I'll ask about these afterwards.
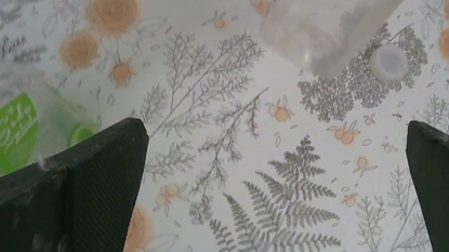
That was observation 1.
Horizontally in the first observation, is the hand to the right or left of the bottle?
Right.

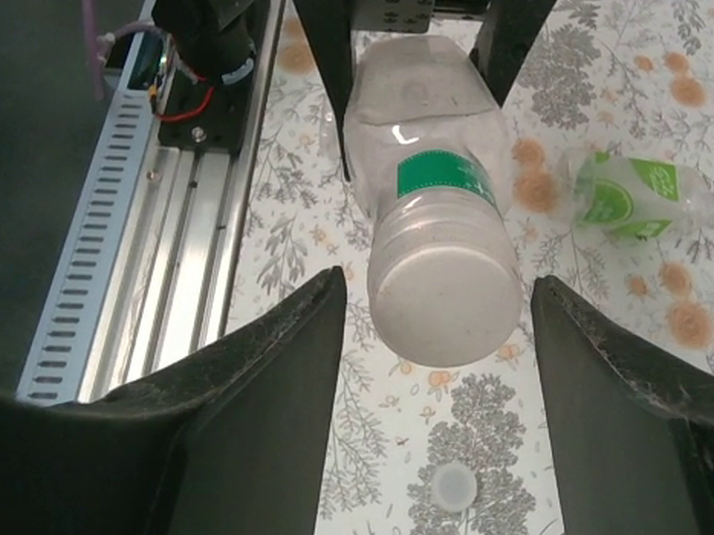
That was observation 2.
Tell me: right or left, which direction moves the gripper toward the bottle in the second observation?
Right.

